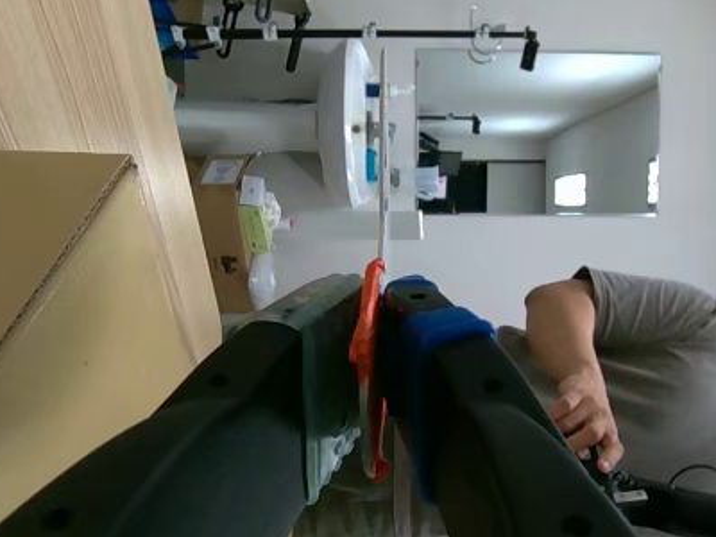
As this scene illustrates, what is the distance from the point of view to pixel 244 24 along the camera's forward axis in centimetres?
215.5

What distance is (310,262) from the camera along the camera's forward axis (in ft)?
7.919

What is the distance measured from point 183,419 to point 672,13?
2.556m

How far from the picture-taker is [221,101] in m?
2.336

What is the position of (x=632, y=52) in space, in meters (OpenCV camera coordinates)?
(0.922, -0.728, 2.268)

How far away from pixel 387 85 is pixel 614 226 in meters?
0.919

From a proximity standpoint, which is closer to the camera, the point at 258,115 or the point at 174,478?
the point at 174,478

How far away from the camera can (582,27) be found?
228.4 centimetres

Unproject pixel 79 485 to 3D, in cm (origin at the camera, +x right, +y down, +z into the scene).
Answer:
(-2.6, 2.1, 7.0)

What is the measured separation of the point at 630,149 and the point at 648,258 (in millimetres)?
395

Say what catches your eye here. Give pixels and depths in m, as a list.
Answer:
- seated person (664, 373): 0.989 m

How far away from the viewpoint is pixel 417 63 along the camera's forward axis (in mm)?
2443

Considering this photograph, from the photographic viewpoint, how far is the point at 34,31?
361 mm

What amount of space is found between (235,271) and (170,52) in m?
0.670

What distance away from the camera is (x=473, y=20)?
91.62 inches

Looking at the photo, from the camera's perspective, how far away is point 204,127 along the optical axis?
228.4 centimetres

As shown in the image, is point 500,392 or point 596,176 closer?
point 500,392

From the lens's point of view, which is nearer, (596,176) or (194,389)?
(194,389)
